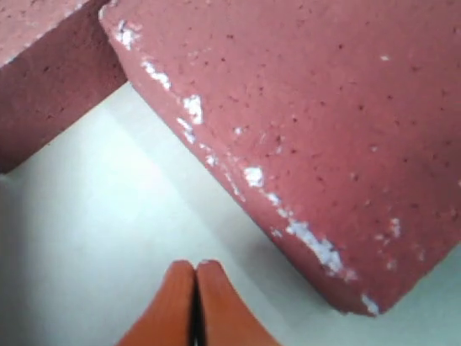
Quick one: fingertip distance to the brick near (320, 107)? In mm, please. Reply in plain English. -> 63 millimetres away.
